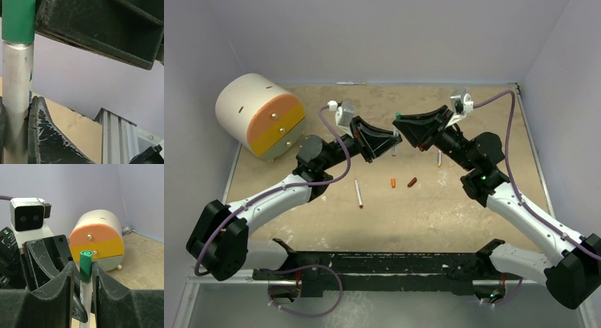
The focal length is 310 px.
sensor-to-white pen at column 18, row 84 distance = 4.8in
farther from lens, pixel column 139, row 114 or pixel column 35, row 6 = pixel column 139, row 114
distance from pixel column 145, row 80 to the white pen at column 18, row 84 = 26.7in
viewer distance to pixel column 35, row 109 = 4.9in
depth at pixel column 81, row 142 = 27.3in
